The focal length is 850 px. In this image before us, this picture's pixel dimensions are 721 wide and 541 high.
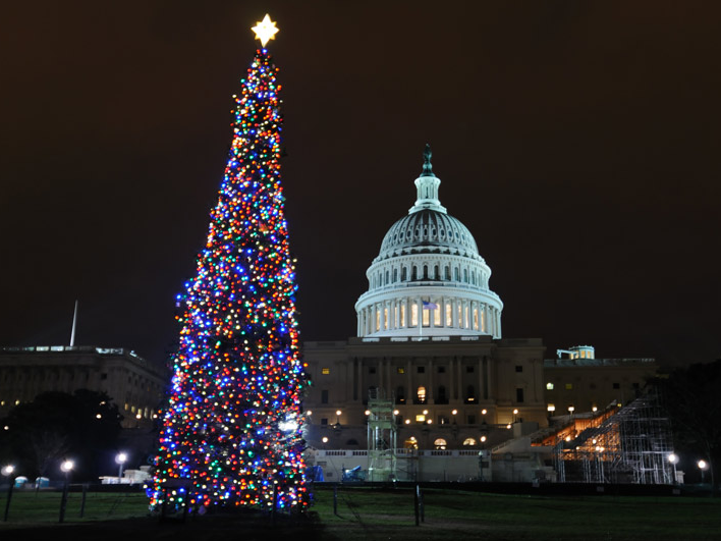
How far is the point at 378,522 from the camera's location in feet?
98.6

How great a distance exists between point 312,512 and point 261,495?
3427 millimetres

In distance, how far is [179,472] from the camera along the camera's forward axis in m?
30.4

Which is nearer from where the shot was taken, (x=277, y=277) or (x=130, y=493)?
(x=277, y=277)

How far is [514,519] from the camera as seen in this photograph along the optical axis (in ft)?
108

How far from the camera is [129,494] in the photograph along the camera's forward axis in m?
51.4

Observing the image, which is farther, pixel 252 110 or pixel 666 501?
pixel 666 501

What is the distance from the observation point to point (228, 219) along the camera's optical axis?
1302 inches

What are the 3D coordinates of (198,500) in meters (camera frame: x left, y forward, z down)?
(5.79, 30.27, 8.20)

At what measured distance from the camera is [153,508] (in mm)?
31173

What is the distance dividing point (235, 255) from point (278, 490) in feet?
29.4

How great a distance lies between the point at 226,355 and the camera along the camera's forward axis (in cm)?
3130

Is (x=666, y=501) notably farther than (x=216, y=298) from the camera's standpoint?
Yes

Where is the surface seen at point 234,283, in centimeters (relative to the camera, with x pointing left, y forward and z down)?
(480, 3237, 50)

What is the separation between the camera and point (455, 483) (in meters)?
65.6

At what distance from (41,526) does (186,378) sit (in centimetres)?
705

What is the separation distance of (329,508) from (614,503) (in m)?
17.5

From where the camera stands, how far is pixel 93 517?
1252 inches

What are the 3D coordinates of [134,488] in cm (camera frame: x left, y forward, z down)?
(1494, 5634, 1443)

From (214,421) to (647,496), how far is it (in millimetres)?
35886

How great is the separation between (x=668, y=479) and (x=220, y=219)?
58.0 meters
